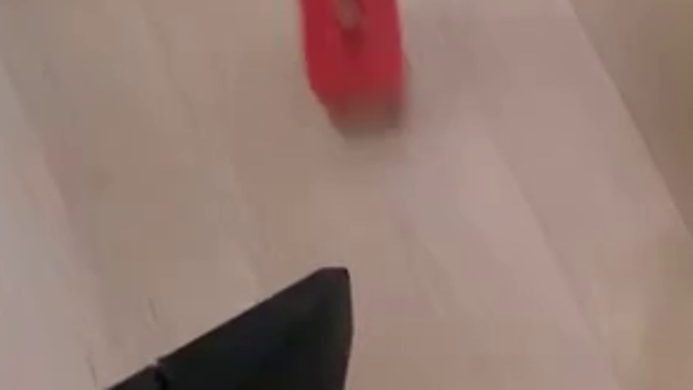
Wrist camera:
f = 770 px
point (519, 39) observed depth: 269mm.
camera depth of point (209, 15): 282mm.
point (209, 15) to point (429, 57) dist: 78mm.
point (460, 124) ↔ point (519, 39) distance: 38mm.
